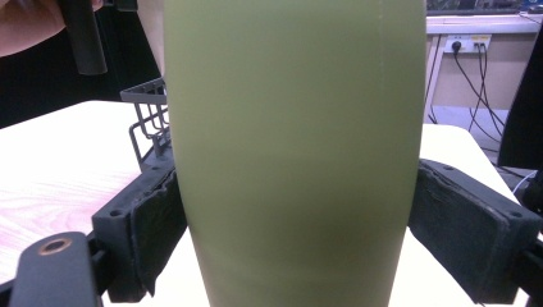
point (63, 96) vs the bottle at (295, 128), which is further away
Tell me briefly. I think point (63, 96).
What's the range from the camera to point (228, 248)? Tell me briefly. Somewhere near 0.066 metres.
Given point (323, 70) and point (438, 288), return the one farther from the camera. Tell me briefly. Point (438, 288) is further away.
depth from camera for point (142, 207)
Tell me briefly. Roughly 0.066 metres.
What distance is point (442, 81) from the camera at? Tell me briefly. It's 1.378 metres away.
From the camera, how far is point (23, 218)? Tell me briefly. 0.284 metres or so.
